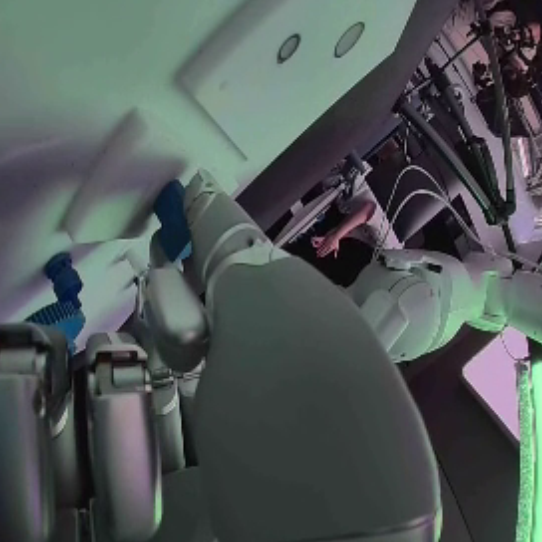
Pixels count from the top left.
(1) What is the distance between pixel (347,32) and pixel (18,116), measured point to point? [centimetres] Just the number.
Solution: 14.7
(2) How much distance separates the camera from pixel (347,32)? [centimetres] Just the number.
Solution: 12.3
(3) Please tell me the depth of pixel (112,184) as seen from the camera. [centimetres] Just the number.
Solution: 8.6
